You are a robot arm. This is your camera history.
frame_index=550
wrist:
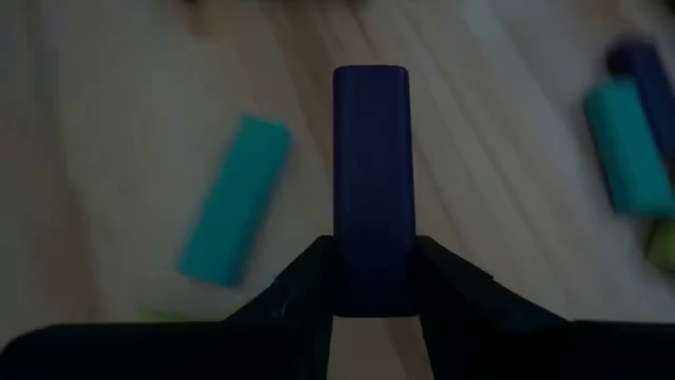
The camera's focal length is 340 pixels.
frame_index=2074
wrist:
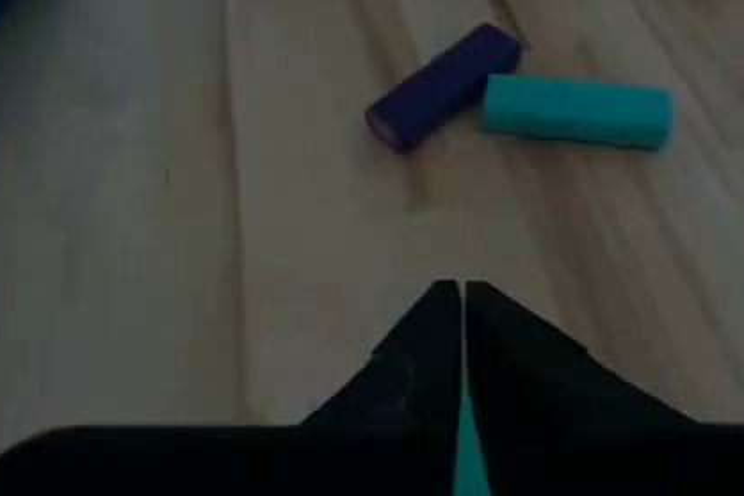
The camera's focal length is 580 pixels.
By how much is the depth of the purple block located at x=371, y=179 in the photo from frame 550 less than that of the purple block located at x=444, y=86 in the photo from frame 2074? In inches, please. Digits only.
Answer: 6.0
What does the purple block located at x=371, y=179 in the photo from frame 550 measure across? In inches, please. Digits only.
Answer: 0.9
